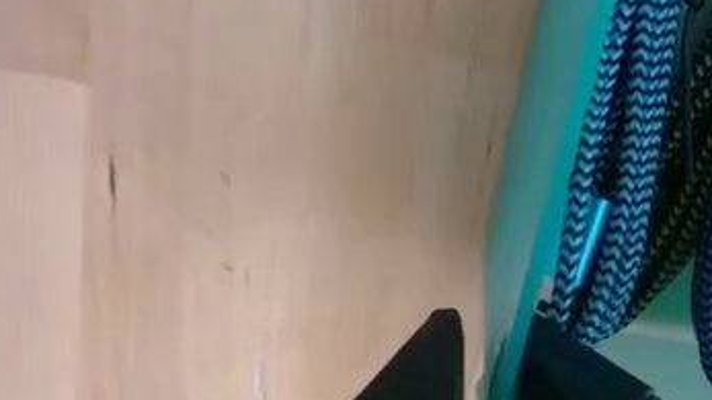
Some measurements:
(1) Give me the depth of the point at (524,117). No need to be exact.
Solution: 0.13 meters
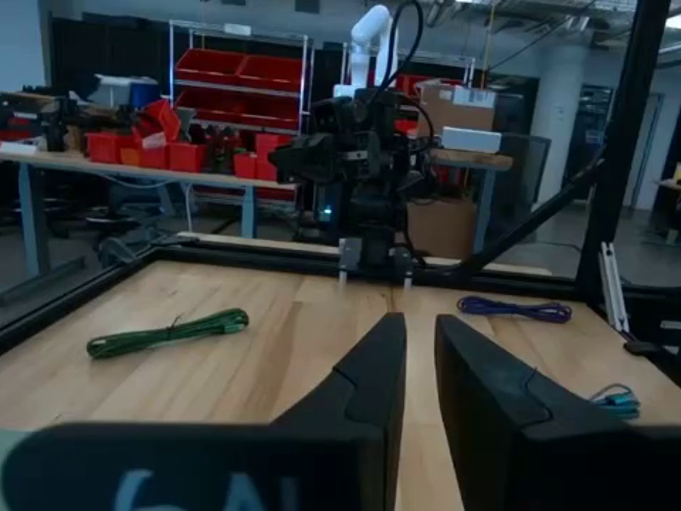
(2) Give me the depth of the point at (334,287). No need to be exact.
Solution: 0.73 meters
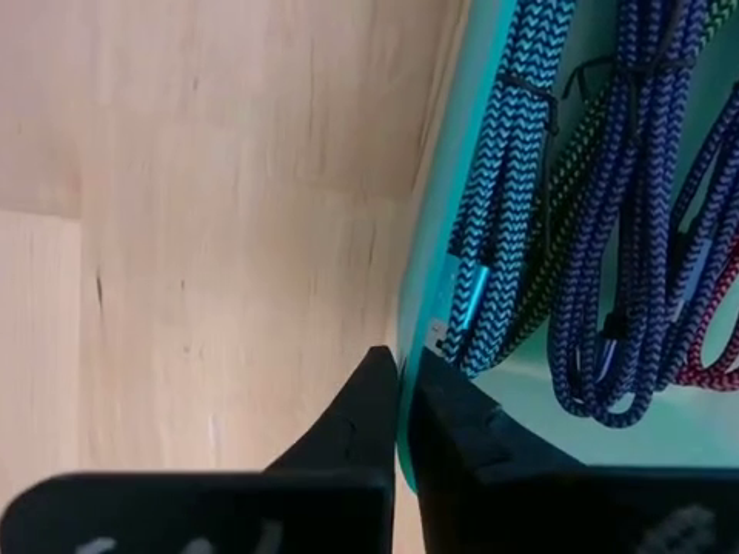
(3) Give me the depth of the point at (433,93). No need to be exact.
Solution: 0.13 meters
